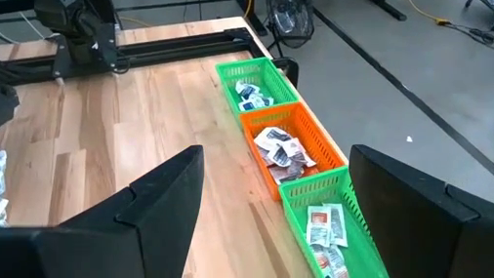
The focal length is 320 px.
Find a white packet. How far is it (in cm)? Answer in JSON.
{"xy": [318, 213], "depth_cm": 43.5}
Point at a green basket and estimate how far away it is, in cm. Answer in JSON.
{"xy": [320, 188], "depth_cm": 43.9}
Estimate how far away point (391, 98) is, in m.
2.020
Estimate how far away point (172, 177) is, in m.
0.079
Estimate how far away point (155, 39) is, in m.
0.783
